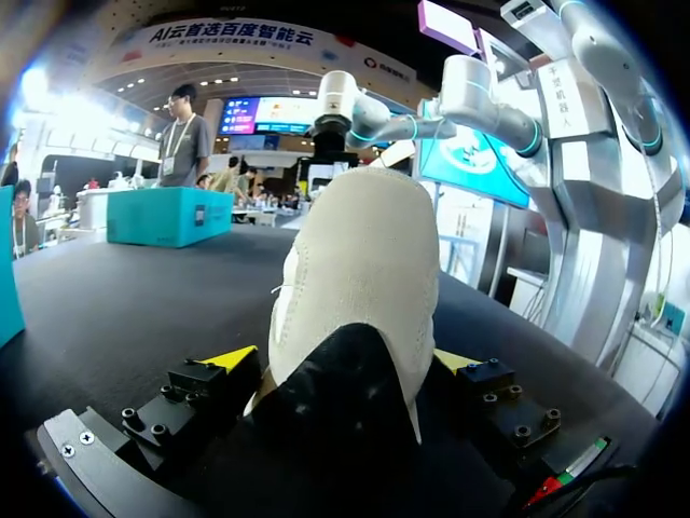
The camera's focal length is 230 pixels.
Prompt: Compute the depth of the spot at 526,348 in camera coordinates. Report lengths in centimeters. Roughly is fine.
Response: Maybe 19 centimeters.

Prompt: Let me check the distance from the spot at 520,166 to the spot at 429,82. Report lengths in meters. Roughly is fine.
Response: approx 7.51 meters

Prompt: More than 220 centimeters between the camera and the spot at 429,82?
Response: yep

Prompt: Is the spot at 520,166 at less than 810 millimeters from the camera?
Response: yep

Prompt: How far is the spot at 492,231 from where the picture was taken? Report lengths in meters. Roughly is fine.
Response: 1.76 meters from the camera.

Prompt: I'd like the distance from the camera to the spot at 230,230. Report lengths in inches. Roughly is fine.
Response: It's 30 inches away.

